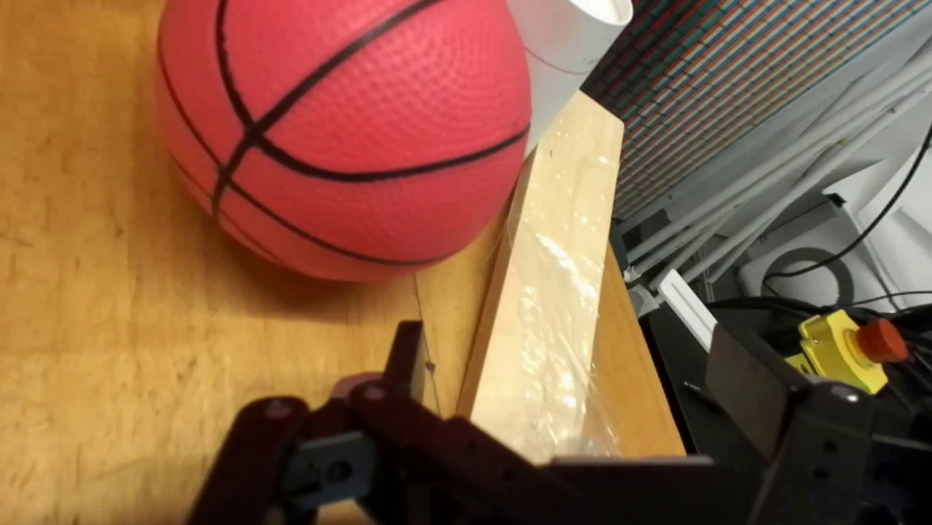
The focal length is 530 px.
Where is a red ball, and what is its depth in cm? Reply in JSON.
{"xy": [344, 104], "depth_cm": 13.0}
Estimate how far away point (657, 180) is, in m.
1.525
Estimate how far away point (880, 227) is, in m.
1.895
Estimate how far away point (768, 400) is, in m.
0.131
